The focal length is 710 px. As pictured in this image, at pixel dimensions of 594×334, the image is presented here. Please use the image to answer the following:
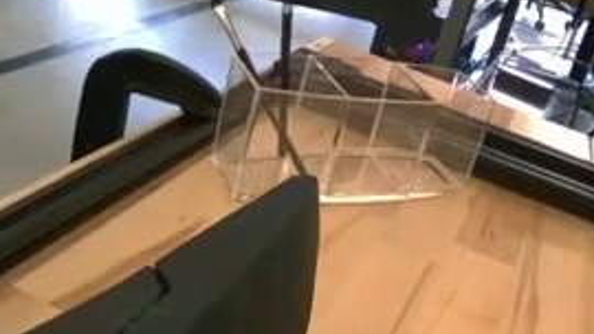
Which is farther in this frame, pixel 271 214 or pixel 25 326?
pixel 25 326

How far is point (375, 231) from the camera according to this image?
0.463 m

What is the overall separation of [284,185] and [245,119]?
0.373m

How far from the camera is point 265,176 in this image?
0.479m

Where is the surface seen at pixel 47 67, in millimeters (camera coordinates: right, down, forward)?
(-809, -338, 2509)

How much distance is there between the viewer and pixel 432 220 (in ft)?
1.609

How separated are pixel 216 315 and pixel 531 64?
117.76 inches

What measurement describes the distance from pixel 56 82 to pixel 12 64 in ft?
0.540

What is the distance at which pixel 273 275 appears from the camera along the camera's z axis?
0.286 feet

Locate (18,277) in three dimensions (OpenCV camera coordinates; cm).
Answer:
(-12.8, 5.1, 37.1)

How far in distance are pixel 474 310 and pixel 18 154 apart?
1811mm

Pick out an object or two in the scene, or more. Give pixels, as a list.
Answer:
- clear holder (346, 121)

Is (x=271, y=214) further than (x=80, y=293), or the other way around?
(x=80, y=293)

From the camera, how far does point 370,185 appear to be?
0.505m

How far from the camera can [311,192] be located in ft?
0.340

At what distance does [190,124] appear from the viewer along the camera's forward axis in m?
0.509

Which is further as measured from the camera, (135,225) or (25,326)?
(135,225)

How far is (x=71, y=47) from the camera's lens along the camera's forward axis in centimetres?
268.9
